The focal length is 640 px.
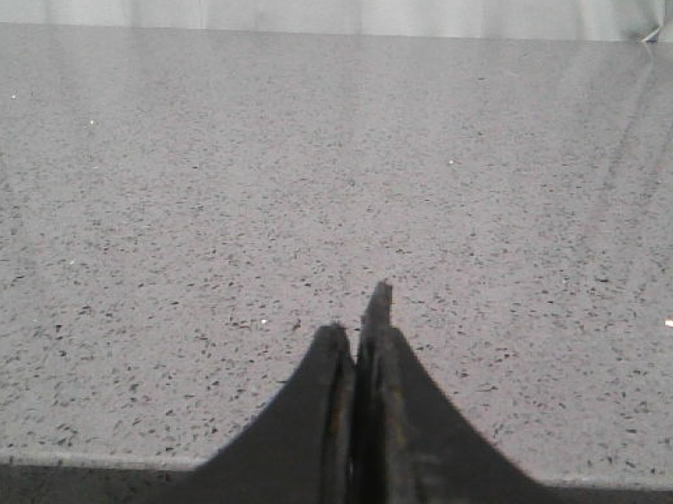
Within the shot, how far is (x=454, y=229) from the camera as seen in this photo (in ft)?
1.053

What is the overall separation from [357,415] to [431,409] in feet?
0.075

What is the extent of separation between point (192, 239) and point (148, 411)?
0.116 meters

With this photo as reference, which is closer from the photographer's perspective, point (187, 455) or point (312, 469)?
point (312, 469)

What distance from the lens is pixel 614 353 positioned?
0.235 meters

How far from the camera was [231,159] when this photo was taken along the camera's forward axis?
0.403 metres

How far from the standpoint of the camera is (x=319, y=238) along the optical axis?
313 millimetres

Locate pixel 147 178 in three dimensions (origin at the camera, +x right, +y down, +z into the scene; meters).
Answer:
(-0.109, -0.043, 0.376)

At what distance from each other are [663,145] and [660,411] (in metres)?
0.276

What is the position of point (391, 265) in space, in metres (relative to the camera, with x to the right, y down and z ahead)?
(0.025, 0.006, 0.290)

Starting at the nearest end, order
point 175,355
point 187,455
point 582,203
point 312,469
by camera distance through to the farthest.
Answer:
point 312,469
point 187,455
point 175,355
point 582,203

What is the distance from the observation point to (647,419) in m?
0.206

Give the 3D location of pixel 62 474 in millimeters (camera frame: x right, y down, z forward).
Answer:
(-80, 65, 196)

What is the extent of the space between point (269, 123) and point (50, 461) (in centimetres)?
31.1

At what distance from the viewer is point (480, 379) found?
0.733ft

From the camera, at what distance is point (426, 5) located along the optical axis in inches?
28.72

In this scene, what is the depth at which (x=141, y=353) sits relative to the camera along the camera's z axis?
0.238 metres

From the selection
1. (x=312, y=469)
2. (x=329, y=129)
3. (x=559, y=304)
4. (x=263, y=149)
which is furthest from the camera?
(x=329, y=129)

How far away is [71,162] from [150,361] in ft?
0.694

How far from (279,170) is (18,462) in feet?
0.753

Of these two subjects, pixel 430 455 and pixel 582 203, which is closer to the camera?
pixel 430 455

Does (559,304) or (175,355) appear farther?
(559,304)

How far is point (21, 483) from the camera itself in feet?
0.648
